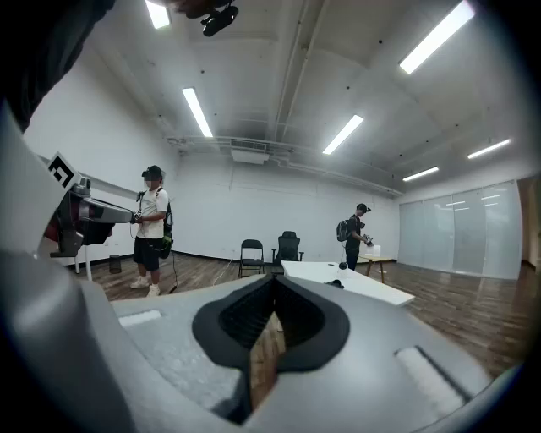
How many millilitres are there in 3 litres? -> There are 3000 millilitres in 3 litres.
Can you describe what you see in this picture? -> Past your gripper's jaws is a large white-walled room with two people wearing backpacks, a couple of dark chairs, a white table and some robotic equipment on the left.
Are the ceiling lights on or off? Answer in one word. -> On
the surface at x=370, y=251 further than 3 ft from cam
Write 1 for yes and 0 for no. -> 1
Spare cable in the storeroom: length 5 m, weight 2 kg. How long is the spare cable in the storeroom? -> The spare cable is 5 m long.
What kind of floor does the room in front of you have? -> A brown wood-look floor
